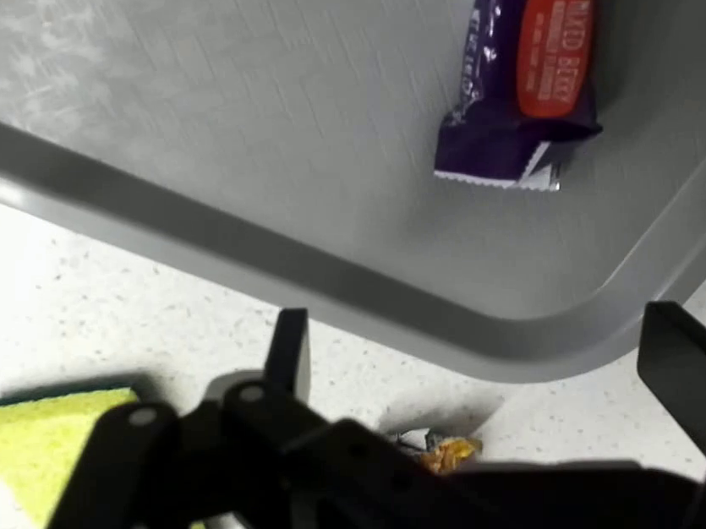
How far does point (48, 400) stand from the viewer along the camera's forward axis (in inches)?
9.95

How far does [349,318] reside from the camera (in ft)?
0.734

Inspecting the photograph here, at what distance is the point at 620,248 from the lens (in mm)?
225

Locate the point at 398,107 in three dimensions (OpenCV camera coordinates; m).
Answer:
(0.015, -0.051, 0.200)

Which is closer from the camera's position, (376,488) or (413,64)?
(376,488)

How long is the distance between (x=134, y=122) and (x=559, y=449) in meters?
0.225

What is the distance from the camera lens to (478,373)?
0.775ft

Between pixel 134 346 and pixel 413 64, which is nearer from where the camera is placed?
pixel 413 64

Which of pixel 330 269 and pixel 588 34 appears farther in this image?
pixel 330 269

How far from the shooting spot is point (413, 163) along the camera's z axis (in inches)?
8.25

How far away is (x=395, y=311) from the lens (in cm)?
22.8

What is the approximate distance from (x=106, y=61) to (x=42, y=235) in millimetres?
73

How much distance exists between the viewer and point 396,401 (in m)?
0.267

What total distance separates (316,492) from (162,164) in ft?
0.491

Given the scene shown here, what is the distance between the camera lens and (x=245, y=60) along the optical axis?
7.59 inches

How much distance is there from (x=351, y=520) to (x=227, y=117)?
0.486 feet

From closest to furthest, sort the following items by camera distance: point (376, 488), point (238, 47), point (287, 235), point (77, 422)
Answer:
1. point (376, 488)
2. point (238, 47)
3. point (287, 235)
4. point (77, 422)

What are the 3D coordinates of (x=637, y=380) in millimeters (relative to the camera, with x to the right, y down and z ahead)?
(120, 49, 260)

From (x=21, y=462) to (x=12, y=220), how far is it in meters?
0.105

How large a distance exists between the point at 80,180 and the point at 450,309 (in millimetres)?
139

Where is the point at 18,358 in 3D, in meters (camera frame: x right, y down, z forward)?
(-0.139, 0.039, 0.258)

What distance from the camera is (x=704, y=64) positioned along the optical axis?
0.191 metres

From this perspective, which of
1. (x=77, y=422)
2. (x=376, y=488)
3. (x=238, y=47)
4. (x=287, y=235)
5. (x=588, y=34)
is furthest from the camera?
(x=77, y=422)
